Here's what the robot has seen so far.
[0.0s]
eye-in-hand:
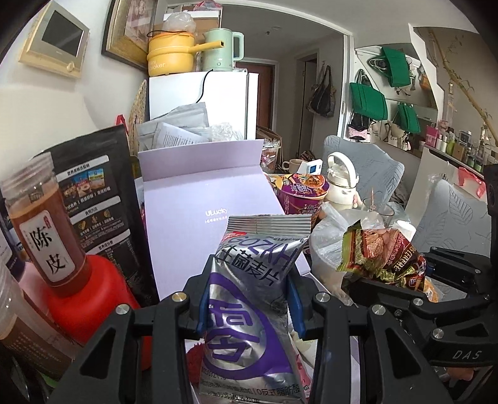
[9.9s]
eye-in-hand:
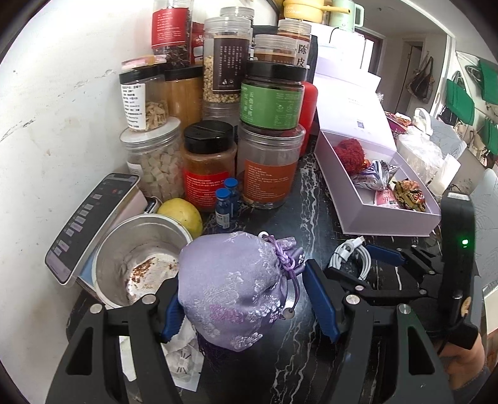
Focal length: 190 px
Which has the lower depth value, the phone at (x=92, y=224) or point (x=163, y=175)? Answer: The phone at (x=92, y=224).
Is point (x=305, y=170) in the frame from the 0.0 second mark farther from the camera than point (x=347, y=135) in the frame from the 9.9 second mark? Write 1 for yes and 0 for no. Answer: 1
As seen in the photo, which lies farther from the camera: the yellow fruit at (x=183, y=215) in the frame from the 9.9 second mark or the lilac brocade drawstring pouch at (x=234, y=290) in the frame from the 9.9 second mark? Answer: The yellow fruit.
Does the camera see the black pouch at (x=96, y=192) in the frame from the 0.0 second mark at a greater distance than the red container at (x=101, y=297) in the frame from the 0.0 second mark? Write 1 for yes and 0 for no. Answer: 1
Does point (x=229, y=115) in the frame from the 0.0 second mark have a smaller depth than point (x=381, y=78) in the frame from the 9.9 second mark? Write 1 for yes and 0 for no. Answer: 1
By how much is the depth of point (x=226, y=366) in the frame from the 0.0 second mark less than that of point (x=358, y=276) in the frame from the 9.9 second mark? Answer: 144 millimeters.
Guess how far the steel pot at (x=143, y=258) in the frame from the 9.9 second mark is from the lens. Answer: 184 millimeters.
